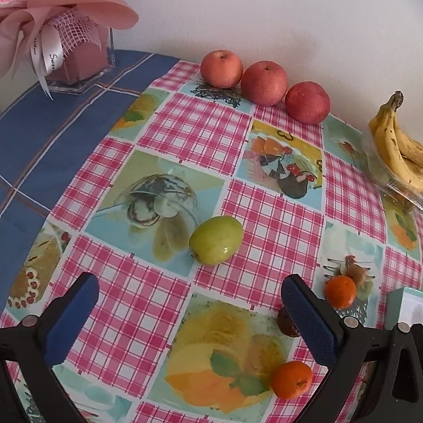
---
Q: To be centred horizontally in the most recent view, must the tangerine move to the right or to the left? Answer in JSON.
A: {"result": "left"}
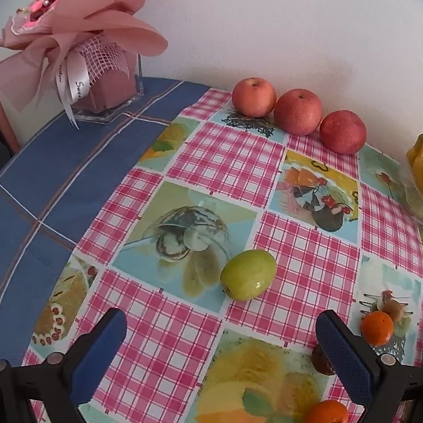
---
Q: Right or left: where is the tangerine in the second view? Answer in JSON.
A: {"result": "right"}
